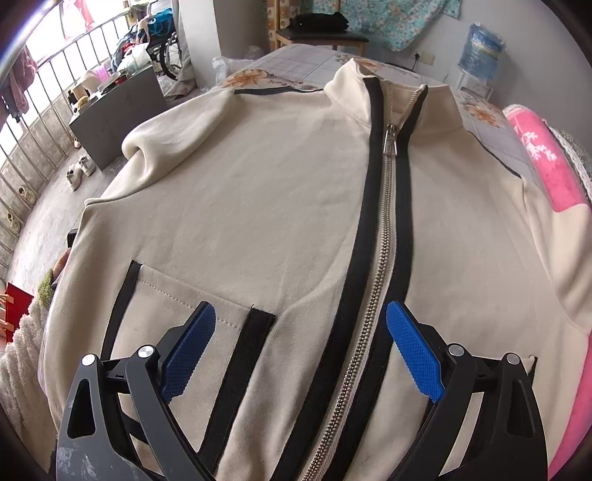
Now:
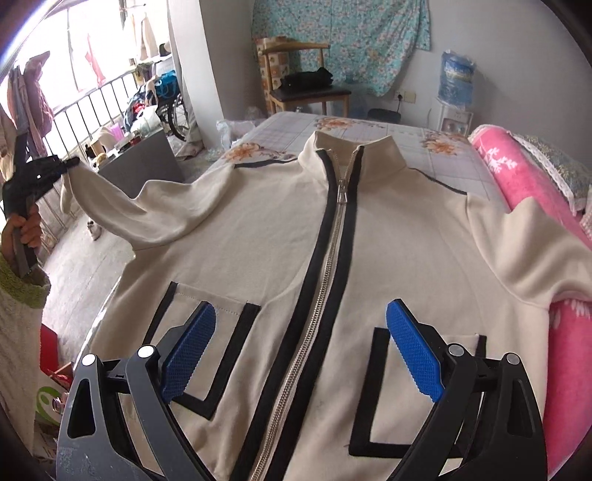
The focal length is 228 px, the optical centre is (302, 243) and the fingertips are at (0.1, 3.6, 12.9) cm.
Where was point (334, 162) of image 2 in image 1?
[386, 98]
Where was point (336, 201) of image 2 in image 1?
[381, 151]
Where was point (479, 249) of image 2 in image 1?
[537, 251]
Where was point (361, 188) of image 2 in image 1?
[413, 140]
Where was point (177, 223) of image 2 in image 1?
[147, 166]
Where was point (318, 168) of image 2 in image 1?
[356, 103]
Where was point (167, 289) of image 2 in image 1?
[126, 272]
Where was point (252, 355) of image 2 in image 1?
[265, 397]
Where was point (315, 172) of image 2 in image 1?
[351, 109]
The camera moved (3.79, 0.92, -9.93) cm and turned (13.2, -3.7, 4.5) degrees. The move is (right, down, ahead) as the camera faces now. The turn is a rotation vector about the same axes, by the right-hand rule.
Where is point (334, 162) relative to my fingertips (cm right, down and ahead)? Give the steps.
Match in image 1: (386, 98)
Lens distortion: too large to triangulate
Depth by eye ~ 29.3 cm
Right of the camera ~ 4.4 cm
Down from the camera ~ -10.8 cm
From the fingertips = (right, down, depth) - fingertips = (4.4, -10.8, 29.3) - (0.1, 3.6, 12.9) = (4.3, -14.4, 16.4) cm
Between the fingers? no
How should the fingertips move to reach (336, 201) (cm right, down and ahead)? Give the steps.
Match in image 1: (381, 151)
Lens distortion: too large to triangulate
Depth by eye ~ 30.7 cm
Right of the camera = (x - centre x) * depth / focal length = (336 - 302) * 30.7 / 228 = 4.6 cm
Down from the camera = (y - centre y) * depth / focal length = (201 - 243) * 30.7 / 228 = -5.7 cm
From the fingertips = (right, down, depth) - fingertips = (4.6, -5.7, 30.7) - (0.1, 3.6, 12.9) = (4.5, -9.3, 17.8) cm
Between the fingers? no
